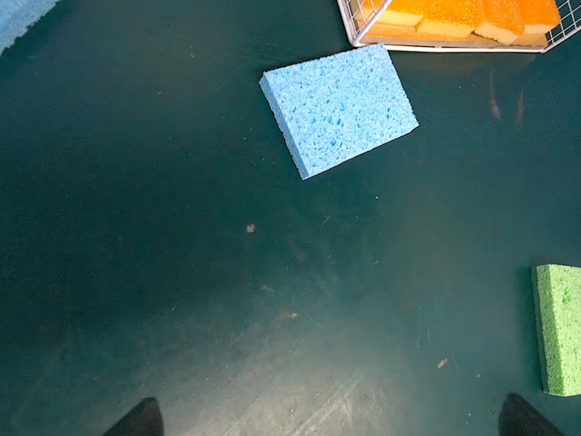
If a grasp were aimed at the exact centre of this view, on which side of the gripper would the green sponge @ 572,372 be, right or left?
right
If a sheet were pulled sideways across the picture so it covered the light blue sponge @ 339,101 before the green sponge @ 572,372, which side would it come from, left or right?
left
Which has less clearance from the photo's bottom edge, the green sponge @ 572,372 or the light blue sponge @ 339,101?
the green sponge
